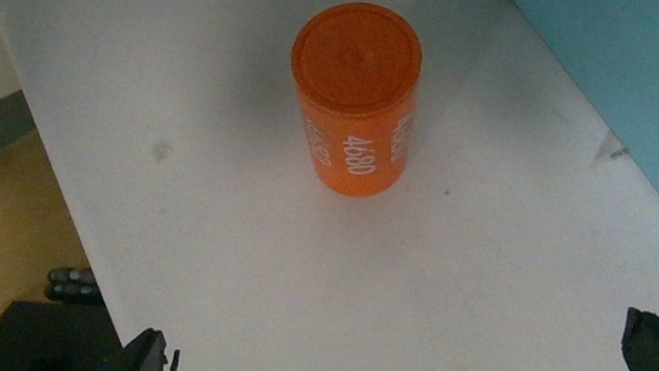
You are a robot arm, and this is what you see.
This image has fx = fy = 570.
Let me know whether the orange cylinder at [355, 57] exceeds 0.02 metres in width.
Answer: Yes.
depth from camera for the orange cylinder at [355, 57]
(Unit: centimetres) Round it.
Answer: It's about 19 centimetres away.
